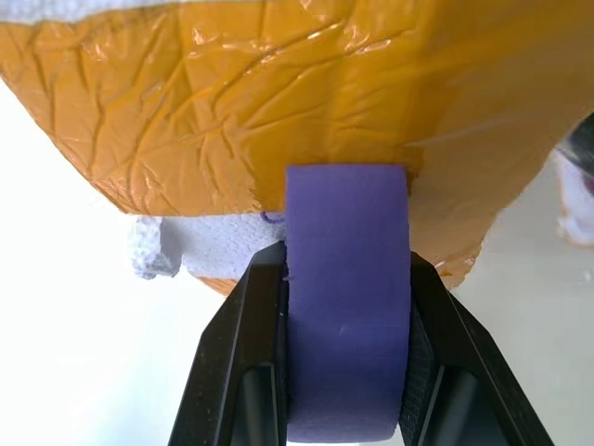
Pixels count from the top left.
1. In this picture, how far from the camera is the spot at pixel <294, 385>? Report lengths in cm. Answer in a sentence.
Along the camera's viewing axis, the spot at pixel <294, 385> is 7 cm out.
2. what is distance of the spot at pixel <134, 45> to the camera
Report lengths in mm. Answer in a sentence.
The z-distance from the camera to the spot at pixel <134, 45> is 62 mm.
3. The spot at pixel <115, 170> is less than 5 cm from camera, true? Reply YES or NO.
NO
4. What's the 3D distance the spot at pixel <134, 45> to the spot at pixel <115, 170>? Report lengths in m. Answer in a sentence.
The direct distance between the spot at pixel <134, 45> and the spot at pixel <115, 170> works out to 0.03 m.
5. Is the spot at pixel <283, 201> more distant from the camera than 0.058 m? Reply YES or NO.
YES
